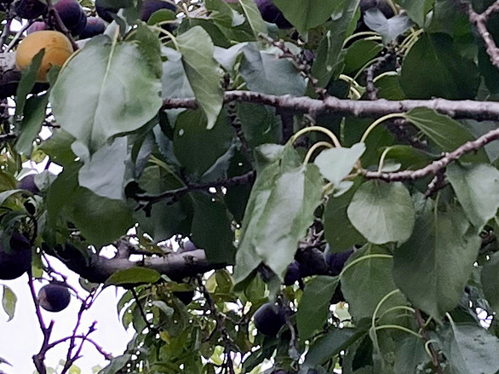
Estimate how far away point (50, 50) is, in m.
1.35
